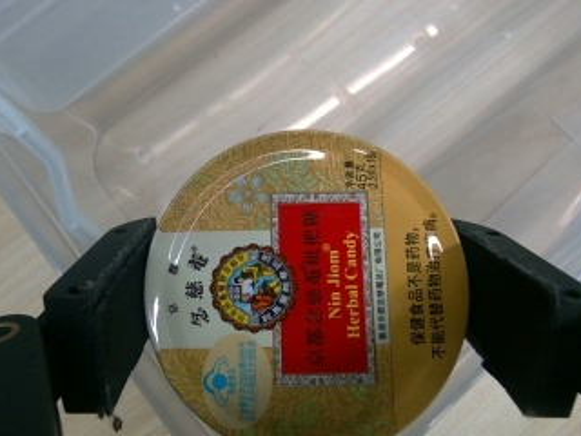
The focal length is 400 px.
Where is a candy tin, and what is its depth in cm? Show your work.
Location: (307, 282)
Opposite edges: (147, 283), (465, 283)
Size in the image = 465 - 147 = 318 px
True size ≈ 6.6 cm
Distance from the camera = focal length × true size / size in the image = 400 × 6.6 / 318 = 8.3 cm
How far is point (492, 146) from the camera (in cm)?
21.7
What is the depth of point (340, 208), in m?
0.08
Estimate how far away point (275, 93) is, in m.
0.23
